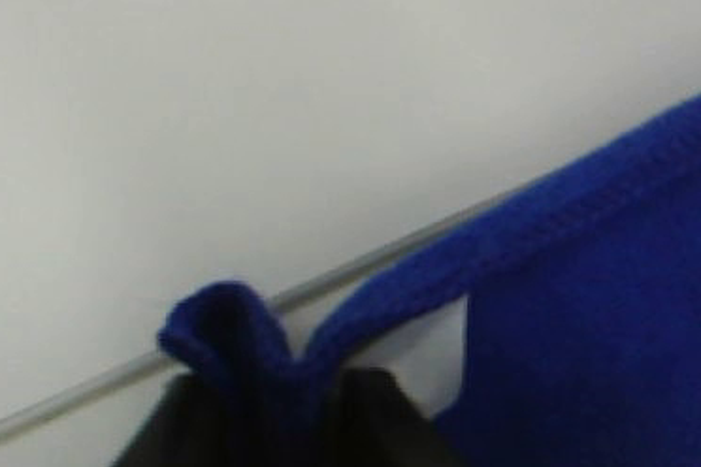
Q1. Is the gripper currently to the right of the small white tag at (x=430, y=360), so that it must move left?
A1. No.

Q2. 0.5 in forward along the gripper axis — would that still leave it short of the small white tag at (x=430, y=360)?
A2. Yes.

